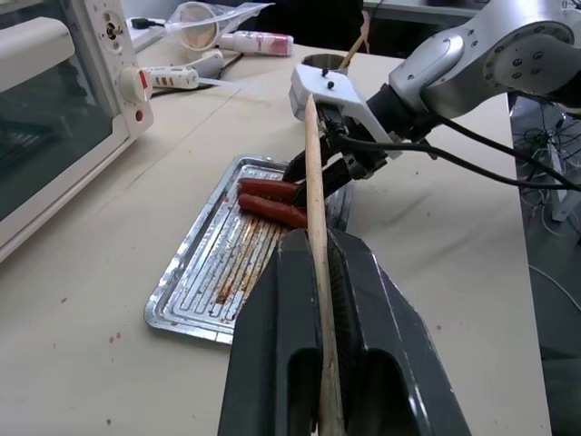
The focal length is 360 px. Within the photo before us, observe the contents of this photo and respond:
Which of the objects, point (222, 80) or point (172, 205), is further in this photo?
point (222, 80)

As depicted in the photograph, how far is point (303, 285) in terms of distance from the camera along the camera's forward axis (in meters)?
0.069

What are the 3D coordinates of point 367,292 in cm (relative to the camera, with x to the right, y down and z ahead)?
(1.5, 1.4, 6.8)

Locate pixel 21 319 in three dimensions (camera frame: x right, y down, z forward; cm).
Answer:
(-20.7, 7.6, 27.3)

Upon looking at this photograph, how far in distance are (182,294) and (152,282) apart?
1.30 inches

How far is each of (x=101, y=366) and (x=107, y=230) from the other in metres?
0.142

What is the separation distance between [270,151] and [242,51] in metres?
0.333

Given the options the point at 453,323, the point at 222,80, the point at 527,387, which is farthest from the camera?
the point at 222,80

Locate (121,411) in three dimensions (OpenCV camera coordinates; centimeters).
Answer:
(-10.4, 11.9, 22.0)

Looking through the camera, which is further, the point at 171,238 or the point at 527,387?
the point at 171,238

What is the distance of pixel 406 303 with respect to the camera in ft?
0.223

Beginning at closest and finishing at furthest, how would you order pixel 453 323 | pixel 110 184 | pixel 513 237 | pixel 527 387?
pixel 527 387 < pixel 453 323 < pixel 513 237 < pixel 110 184

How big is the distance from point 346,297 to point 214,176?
35.4 cm

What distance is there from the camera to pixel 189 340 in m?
0.252

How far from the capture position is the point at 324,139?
0.964ft

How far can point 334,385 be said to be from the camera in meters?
0.068

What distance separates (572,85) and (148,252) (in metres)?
0.368

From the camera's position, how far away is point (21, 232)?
0.935 ft

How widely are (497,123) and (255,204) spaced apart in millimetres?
371

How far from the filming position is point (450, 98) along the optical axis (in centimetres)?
28.5

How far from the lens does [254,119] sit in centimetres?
50.2

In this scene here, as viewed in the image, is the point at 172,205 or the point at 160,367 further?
the point at 172,205

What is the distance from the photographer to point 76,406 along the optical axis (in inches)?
8.80
